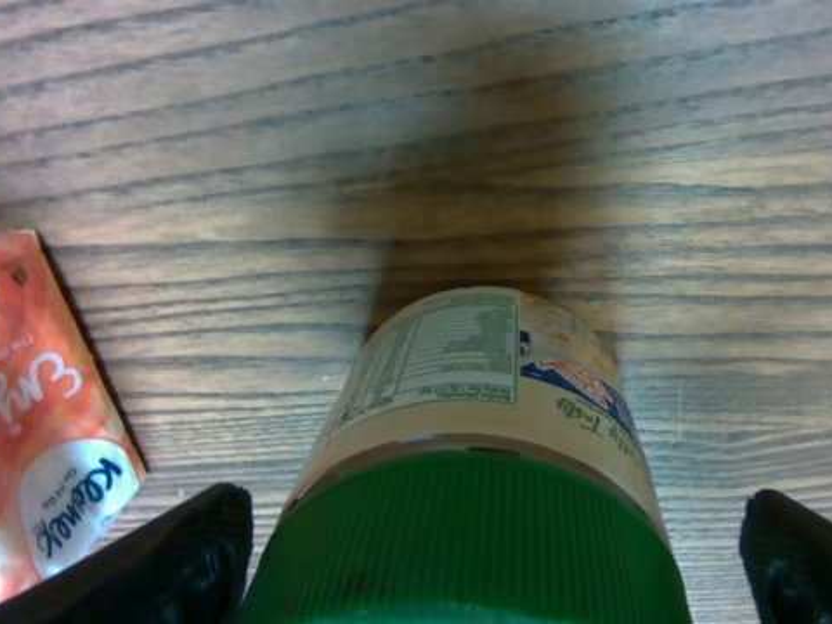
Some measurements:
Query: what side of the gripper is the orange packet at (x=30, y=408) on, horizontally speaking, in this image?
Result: left
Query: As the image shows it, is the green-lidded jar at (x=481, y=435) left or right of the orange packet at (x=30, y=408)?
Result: right
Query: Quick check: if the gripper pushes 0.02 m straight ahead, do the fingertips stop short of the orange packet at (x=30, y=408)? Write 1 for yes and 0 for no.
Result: 1
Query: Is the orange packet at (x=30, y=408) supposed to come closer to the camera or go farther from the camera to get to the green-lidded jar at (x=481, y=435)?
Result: closer
